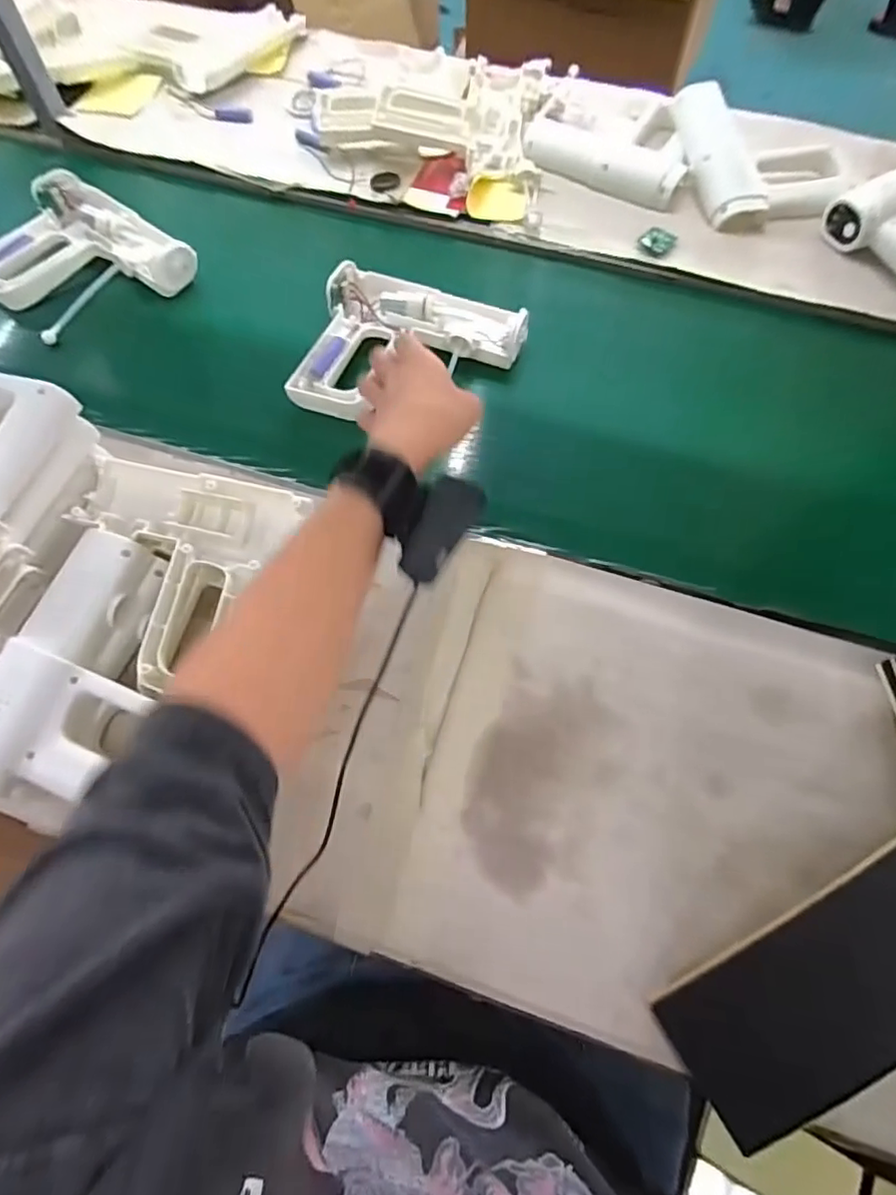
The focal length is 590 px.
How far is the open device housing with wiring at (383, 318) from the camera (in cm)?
62.0
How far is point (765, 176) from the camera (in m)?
0.703
